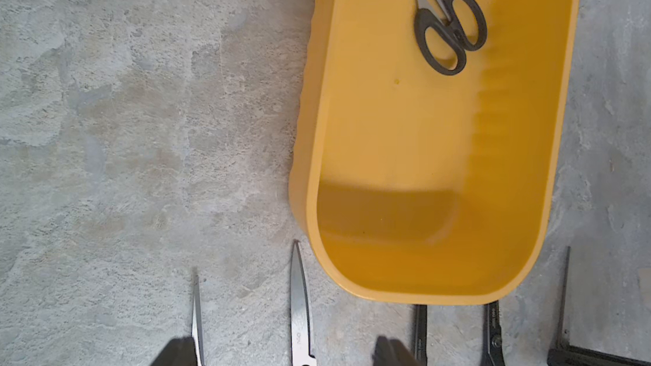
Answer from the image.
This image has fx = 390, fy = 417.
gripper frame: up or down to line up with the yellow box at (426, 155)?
down
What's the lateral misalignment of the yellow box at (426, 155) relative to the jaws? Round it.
right 4 inches
